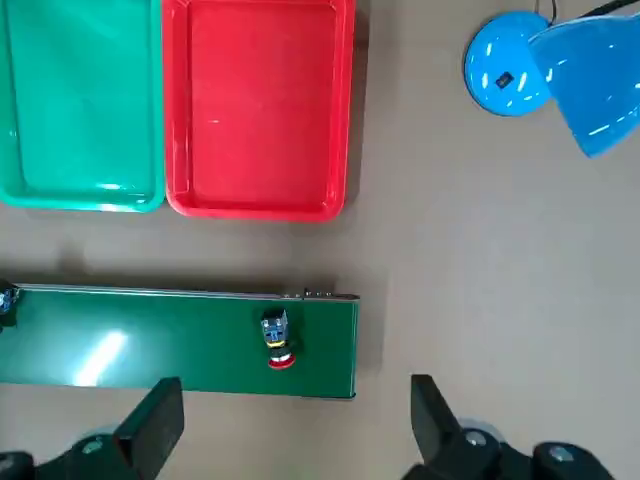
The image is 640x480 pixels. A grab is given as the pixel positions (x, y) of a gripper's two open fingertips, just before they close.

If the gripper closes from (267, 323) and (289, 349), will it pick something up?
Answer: No

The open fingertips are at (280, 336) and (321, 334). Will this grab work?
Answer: No

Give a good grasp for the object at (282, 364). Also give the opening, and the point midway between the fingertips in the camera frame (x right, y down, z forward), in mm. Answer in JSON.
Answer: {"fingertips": [[261, 338], [295, 334]], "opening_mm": 50, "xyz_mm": [-61, 136, 554]}

